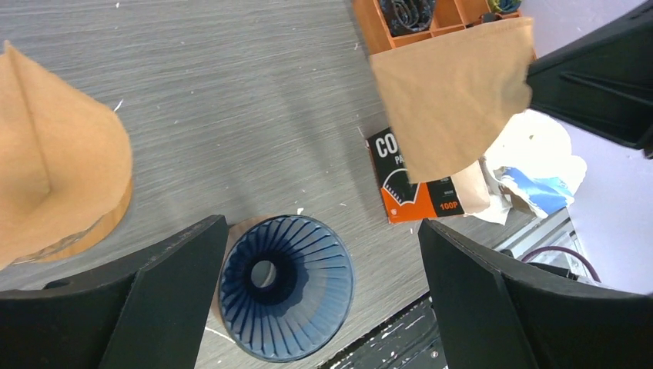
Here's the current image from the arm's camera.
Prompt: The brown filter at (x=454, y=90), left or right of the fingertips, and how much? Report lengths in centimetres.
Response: 8.9 centimetres right

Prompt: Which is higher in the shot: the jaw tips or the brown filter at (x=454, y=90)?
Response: the brown filter at (x=454, y=90)

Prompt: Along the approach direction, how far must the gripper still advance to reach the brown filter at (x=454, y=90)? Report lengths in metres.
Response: ~0.111 metres

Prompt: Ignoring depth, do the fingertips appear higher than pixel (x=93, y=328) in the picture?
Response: yes

